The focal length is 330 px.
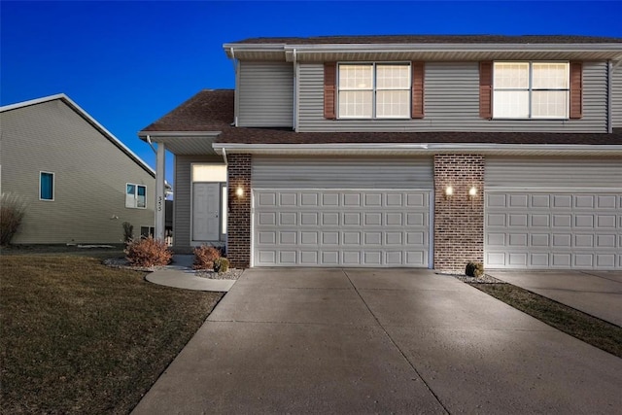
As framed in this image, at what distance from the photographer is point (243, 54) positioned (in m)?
9.66

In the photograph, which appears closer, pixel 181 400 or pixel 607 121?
pixel 181 400

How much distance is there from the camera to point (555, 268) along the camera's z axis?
8711mm

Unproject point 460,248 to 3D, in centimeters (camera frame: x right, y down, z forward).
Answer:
(391, 107, 862)

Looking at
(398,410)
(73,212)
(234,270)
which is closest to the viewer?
(398,410)

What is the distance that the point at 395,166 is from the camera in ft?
28.8

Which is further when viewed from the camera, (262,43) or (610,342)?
(262,43)

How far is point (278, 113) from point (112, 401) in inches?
331

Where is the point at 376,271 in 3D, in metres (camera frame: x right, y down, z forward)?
(1.68, 1.64, 8.43)

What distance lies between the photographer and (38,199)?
50.3ft

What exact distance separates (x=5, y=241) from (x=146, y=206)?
7308mm

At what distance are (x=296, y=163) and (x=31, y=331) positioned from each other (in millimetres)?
6235

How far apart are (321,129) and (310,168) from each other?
1.45 m

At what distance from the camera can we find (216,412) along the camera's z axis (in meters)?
2.70

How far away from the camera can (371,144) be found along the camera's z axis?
833cm

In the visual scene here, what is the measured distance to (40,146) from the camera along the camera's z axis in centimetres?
1538

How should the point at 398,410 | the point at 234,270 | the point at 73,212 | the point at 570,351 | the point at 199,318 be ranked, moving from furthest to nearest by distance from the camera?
1. the point at 73,212
2. the point at 234,270
3. the point at 199,318
4. the point at 570,351
5. the point at 398,410

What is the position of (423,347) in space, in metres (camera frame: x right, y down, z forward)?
(1.37, 1.71, 4.02)

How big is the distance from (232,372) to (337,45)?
8546mm

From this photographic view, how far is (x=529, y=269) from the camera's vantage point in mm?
8727

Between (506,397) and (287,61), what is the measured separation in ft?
30.9

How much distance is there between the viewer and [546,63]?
9.44 meters

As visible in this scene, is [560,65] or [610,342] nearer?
[610,342]
